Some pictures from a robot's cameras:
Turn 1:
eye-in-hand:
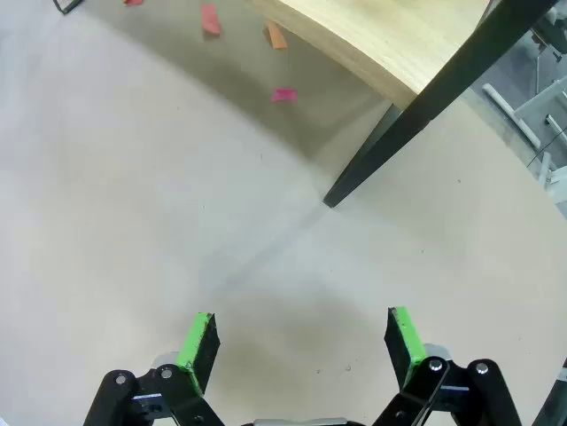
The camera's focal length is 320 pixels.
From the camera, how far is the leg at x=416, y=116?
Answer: 11.7cm.
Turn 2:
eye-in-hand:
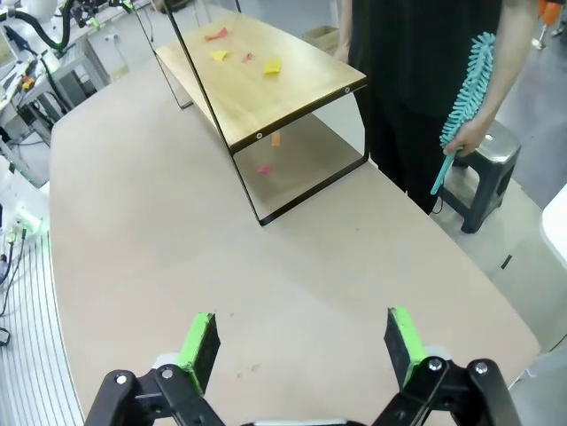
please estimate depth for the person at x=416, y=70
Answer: 55.0cm.
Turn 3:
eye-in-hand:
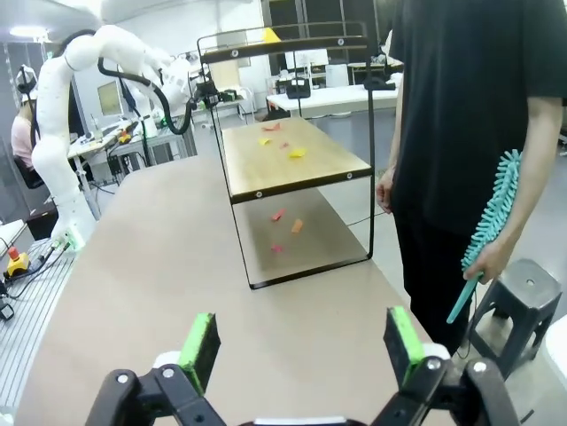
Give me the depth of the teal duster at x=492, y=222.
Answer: 54.6cm.
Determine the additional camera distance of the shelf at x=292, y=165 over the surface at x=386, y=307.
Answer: 7.0cm.
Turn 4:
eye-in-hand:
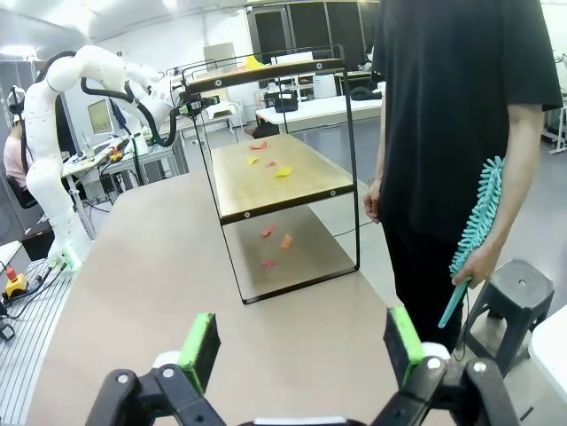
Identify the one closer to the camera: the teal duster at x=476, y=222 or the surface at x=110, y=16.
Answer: The teal duster at x=476, y=222.
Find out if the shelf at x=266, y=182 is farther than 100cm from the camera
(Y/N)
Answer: N.
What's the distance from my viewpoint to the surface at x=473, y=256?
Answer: 57.6cm.
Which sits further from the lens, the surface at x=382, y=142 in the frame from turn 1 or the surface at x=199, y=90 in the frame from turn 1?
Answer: The surface at x=199, y=90 in the frame from turn 1.
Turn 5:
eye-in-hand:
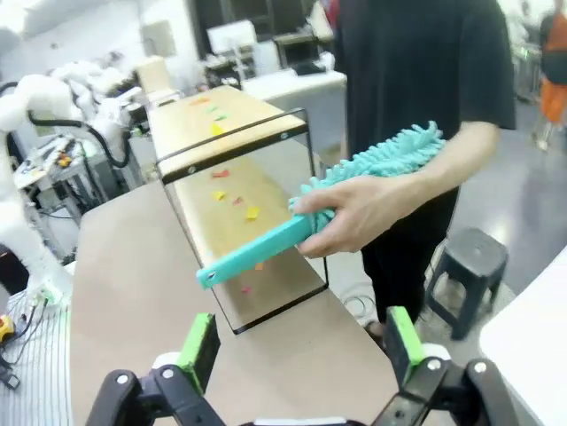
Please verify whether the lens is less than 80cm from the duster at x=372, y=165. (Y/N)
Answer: Y.
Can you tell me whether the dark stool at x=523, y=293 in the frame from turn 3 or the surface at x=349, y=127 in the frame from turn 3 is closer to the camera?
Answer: The dark stool at x=523, y=293 in the frame from turn 3.
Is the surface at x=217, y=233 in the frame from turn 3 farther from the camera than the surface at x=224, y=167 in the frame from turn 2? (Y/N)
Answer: Y.
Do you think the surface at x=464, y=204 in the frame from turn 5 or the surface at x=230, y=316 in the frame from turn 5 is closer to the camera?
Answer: The surface at x=230, y=316 in the frame from turn 5.
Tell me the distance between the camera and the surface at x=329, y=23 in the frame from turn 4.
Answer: 532.1cm.
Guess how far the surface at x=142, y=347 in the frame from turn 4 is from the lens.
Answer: 44.8cm.
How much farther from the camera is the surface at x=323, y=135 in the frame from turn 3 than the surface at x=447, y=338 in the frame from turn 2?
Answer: 27.8cm.
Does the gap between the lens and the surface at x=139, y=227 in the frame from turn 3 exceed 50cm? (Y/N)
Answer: Y.
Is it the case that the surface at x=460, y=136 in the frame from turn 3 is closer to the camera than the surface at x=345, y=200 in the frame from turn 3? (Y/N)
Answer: Y.
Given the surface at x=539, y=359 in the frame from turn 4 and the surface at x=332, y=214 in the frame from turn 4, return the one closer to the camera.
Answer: The surface at x=539, y=359 in the frame from turn 4.
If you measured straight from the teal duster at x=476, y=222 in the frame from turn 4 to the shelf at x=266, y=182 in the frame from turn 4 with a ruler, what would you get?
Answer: 43.5cm.
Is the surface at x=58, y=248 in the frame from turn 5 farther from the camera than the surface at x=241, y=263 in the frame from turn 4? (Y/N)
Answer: Y.
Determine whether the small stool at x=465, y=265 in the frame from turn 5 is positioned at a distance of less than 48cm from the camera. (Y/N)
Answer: N.
